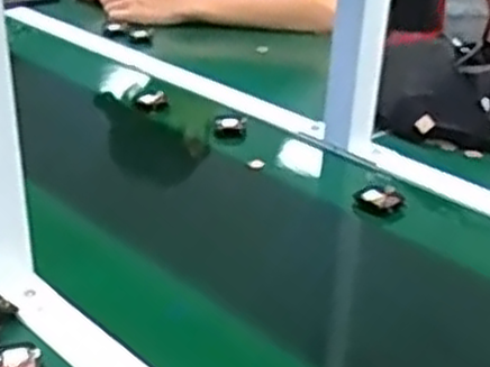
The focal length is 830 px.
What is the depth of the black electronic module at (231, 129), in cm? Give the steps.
Opposite edges: (214, 127), (246, 127)
Real size ~ 3.9 cm
Apparent size = 246 - 214 = 32 px
Depth = focal length * real size / apparent size = 830 * 3.9 / 32 = 101.2 cm
